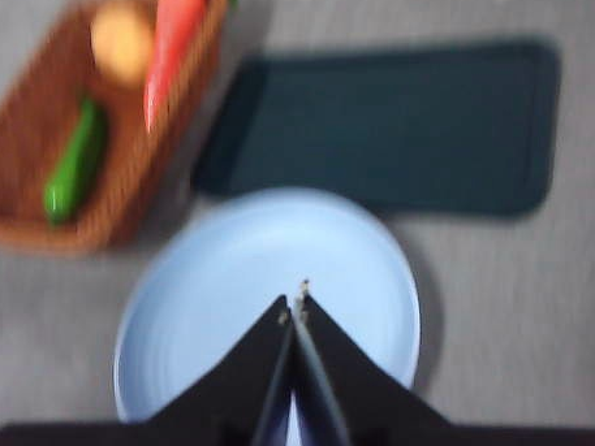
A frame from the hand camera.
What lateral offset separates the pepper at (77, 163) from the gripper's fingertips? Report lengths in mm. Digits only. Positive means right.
-180
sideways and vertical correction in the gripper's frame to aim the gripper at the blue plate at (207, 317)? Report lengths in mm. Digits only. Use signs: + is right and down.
[-61, 155]
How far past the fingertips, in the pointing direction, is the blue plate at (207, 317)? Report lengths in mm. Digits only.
248
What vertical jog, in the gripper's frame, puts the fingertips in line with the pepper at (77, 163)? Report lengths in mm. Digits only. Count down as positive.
78
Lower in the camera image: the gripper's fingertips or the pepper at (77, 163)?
The gripper's fingertips.
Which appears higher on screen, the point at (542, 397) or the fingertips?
The fingertips.
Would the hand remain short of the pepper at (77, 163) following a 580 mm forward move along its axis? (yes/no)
No.
